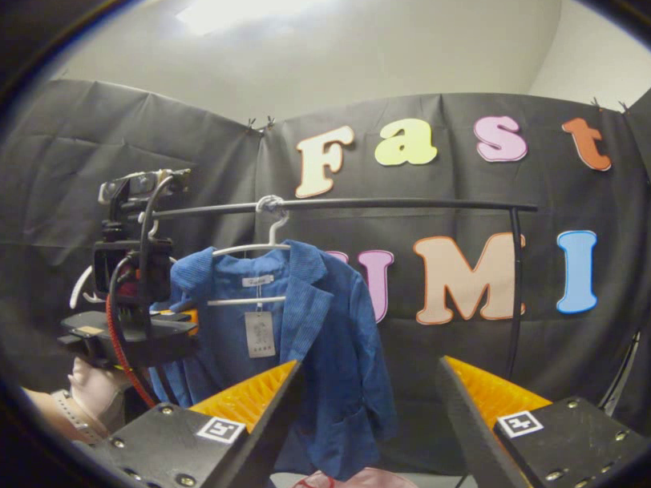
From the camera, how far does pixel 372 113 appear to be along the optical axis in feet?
3.358

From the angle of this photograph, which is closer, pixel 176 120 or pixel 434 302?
pixel 434 302

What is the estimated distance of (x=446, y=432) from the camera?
2.076 feet

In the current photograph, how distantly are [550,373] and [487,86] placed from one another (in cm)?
163.0

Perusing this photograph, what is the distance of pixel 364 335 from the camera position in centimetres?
50.2

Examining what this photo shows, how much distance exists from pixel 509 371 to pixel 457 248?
474 millimetres

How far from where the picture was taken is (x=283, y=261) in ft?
1.514

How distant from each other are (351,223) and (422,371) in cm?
66.4

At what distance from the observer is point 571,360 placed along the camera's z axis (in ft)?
1.549

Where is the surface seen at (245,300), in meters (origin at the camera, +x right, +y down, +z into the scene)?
(-0.138, 0.106, 0.411)

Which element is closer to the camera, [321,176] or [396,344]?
[396,344]

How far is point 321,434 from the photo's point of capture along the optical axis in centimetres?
39.8

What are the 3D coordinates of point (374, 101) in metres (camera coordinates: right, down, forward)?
(0.199, -0.785, 1.038)

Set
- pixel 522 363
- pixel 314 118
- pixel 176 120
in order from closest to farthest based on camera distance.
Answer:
pixel 522 363
pixel 176 120
pixel 314 118

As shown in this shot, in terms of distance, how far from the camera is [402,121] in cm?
94.6

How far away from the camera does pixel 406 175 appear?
89.2cm

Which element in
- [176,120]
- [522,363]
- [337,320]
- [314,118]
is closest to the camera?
[337,320]

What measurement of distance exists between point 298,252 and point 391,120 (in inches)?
34.73

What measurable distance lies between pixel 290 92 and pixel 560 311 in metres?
2.080

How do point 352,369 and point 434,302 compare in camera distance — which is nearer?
point 352,369

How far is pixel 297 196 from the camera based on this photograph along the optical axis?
42.98 inches

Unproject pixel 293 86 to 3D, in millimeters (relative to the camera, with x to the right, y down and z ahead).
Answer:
(-301, -1338, 1565)

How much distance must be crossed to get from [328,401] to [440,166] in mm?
906
